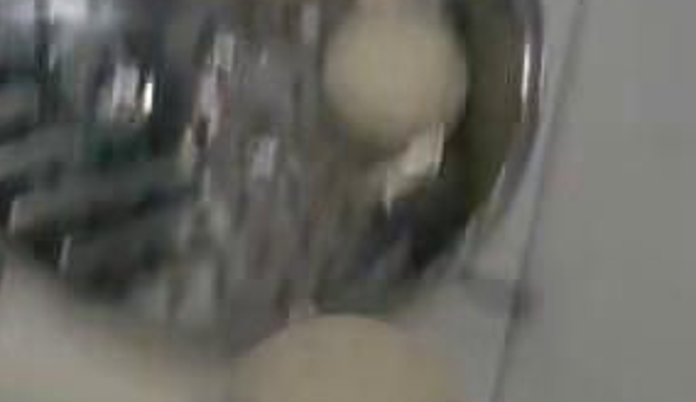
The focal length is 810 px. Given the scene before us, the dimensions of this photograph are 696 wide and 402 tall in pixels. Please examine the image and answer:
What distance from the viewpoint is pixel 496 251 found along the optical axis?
2.044 ft

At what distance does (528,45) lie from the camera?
40.5 centimetres

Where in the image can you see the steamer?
(13, 177)

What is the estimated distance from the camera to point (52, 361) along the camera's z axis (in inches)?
18.22

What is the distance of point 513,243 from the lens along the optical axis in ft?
2.056

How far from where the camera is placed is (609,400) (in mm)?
568

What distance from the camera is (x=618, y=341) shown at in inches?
23.16

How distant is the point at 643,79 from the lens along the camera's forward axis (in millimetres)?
633

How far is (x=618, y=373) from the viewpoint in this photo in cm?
57.6
